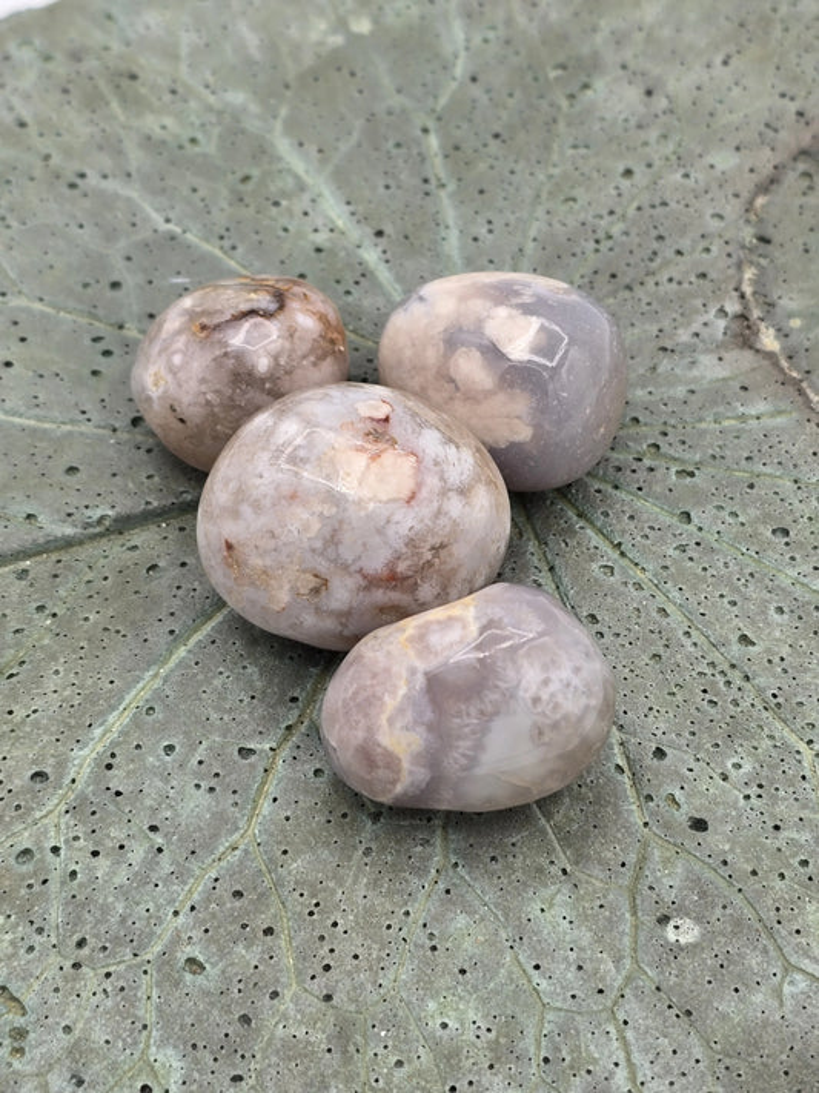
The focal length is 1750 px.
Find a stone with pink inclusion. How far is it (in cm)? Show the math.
Location: (351, 512)
Edges: (197, 534), (504, 491)
Apparent size = sqrt((504 - 197)^2 + (534 - 491)^2) = 310 px
Real size: about 3.1 cm
Depth = focal length * real size / apparent size = 1750 * 3.1 / 310 = 17.5 cm
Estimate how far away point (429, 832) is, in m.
0.176
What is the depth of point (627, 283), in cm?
22.1
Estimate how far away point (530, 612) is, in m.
0.170
